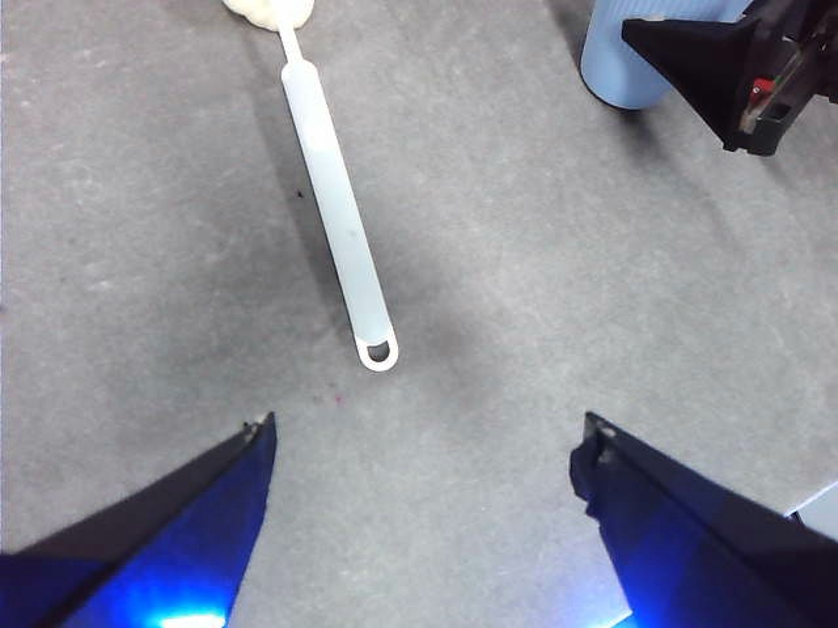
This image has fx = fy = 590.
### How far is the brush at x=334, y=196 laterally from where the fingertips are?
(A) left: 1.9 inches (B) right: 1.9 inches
(A) left: 1.9 inches

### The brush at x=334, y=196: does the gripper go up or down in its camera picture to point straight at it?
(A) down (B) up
(B) up

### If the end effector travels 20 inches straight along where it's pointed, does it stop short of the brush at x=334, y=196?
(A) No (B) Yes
(A) No

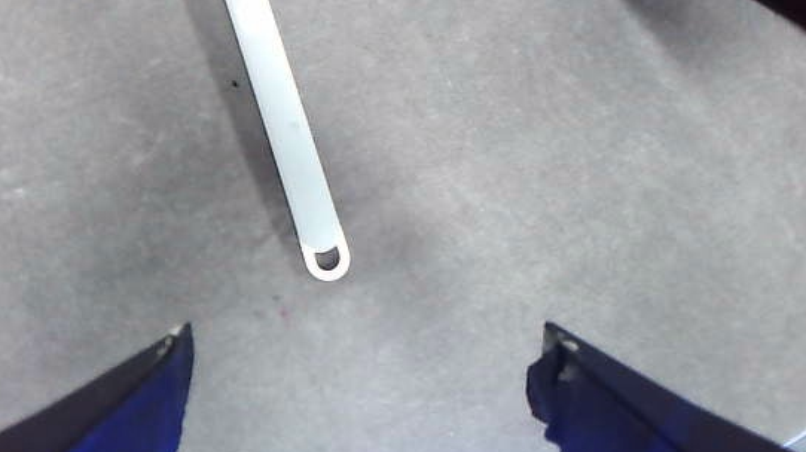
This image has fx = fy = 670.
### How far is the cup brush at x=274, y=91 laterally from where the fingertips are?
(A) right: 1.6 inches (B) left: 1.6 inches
(B) left: 1.6 inches

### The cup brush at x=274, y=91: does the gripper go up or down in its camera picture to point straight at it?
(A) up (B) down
(A) up

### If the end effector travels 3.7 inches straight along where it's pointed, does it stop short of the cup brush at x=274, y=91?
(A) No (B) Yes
(B) Yes

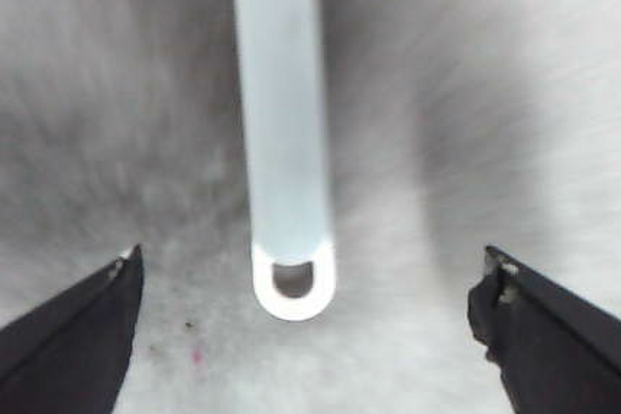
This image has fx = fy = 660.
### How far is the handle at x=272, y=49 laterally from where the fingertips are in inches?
Left: 0.4 inches.

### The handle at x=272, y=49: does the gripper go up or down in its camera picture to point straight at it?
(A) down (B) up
(B) up

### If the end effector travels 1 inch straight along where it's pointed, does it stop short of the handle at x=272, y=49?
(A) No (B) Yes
(B) Yes

